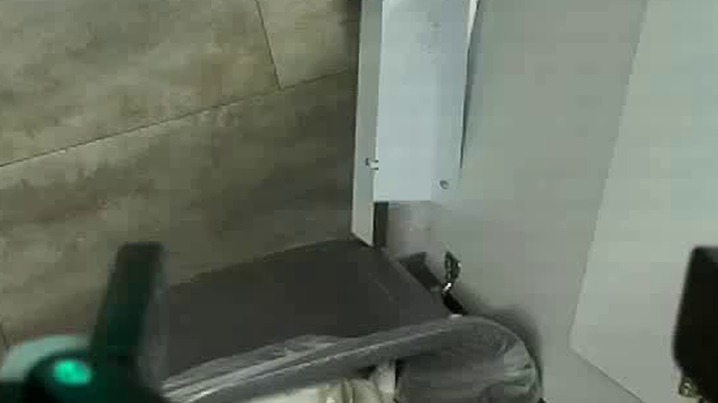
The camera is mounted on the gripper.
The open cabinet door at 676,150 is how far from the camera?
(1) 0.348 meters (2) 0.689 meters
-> (2) 0.689 meters
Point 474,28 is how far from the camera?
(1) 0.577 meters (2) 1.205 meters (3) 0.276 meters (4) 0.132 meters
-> (2) 1.205 meters
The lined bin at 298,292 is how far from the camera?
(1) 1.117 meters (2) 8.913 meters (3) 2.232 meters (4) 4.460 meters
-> (1) 1.117 meters
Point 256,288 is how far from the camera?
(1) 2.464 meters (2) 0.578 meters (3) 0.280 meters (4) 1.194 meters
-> (4) 1.194 meters
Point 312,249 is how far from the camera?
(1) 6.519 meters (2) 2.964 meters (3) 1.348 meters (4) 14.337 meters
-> (3) 1.348 meters
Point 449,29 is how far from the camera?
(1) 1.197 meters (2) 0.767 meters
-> (1) 1.197 meters
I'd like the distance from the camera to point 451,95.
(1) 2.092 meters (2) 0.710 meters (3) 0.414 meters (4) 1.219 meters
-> (4) 1.219 meters
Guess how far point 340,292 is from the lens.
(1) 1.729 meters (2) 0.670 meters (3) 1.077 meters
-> (3) 1.077 meters
